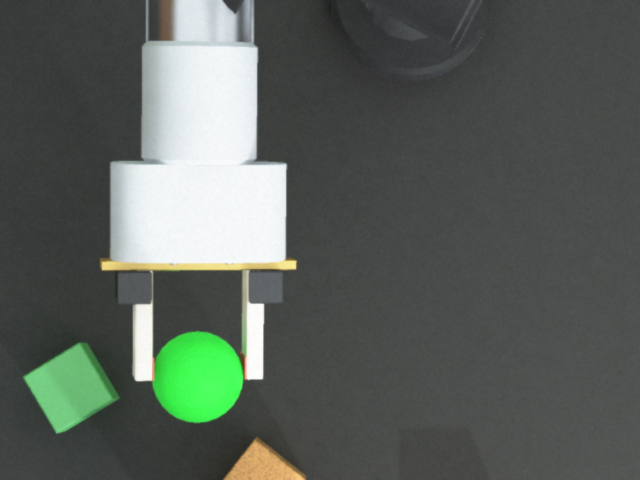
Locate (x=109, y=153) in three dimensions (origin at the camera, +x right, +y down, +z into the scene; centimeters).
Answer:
(-14.7, -6.0, 135.5)

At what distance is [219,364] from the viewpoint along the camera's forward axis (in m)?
1.196

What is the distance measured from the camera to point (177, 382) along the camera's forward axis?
1192 mm

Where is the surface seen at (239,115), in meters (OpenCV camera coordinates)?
(-0.049, -0.076, 1.180)

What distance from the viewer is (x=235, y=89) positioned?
1.177m

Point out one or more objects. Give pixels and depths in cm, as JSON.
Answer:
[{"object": "block", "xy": [71, 387], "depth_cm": 130.0}]

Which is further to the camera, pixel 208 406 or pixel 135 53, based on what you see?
pixel 135 53

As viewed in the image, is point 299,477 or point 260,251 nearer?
point 260,251

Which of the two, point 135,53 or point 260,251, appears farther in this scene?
point 135,53

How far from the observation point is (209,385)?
119.2 cm

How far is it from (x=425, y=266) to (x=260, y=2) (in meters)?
0.218

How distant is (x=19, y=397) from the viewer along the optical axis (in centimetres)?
134.4

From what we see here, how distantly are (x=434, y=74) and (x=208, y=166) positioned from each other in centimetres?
22.6

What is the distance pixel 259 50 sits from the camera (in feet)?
4.461

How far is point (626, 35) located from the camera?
136.0 cm

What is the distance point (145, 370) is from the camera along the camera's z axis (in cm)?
120.0

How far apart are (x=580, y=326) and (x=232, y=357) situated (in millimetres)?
274

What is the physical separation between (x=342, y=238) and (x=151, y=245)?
0.678 feet
